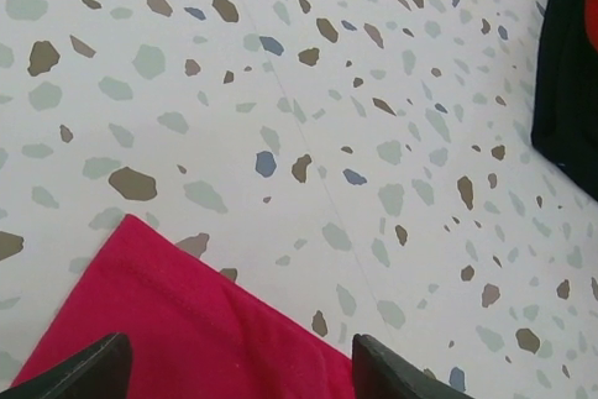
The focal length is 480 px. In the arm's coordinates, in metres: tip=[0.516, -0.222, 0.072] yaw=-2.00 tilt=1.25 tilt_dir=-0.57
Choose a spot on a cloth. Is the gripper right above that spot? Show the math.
Cloth: pixel (581, 134)
Where the gripper would land: (187, 372)
Offset right in the picture ≈ 0.282 m
Offset up in the picture ≈ 0.191 m
Picture right, in the arm's axes = (cos(yaw), sin(yaw)) = (cos(-2.00), sin(-2.00)) = (-0.416, -0.909)
Picture up, in the arm's axes = (-sin(yaw), cos(yaw)) = (0.909, -0.416)
Move = offset right × picture right + offset up × picture up = 0.282 × (-0.416, -0.909) + 0.191 × (0.909, -0.416) = (0.056, -0.336) m
Target = tip + move = (0.516, -0.222) + (0.056, -0.336) = (0.572, -0.558) m
Length of the move = √(0.056² + (-0.336)²) = 0.341 m
Lined up (within 0.02 m)? 0.341 ≥ 0.02, so no
